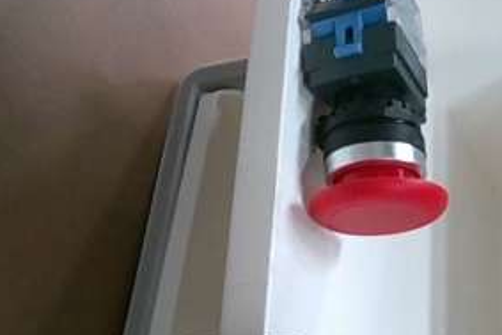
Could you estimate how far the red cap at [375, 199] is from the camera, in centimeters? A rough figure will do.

19

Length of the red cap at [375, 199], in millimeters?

39

